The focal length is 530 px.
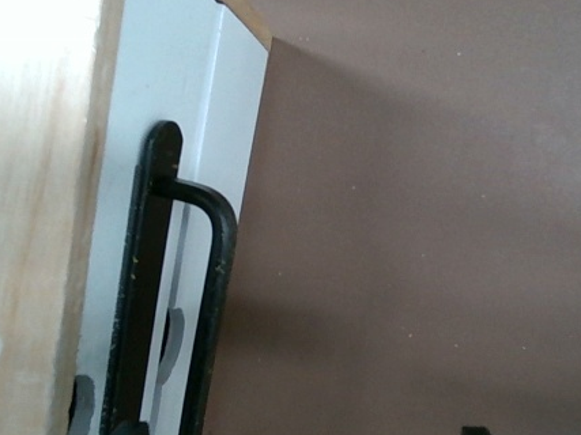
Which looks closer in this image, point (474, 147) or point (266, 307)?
point (474, 147)

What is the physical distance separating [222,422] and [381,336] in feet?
0.436

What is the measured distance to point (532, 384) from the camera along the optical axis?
0.341 meters

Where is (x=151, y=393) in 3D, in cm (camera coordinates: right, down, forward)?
(-6.1, 7.8, 23.2)

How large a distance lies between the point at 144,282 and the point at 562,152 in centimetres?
26.9

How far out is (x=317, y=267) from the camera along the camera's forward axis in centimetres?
35.8

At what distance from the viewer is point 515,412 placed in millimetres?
345

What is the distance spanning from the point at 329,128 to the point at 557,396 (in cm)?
24.0

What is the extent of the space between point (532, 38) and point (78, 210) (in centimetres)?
29.3

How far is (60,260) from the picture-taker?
0.507 feet

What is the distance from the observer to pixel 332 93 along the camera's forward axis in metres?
0.347

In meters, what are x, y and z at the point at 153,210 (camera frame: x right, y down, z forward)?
(-0.050, -0.002, 0.198)

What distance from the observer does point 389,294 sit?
0.352 meters

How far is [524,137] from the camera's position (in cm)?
33.0

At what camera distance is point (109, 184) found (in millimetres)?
171

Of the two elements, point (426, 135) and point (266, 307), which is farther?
point (266, 307)

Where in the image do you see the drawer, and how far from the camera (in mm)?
[192,103], 230 mm

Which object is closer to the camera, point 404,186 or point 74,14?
point 74,14
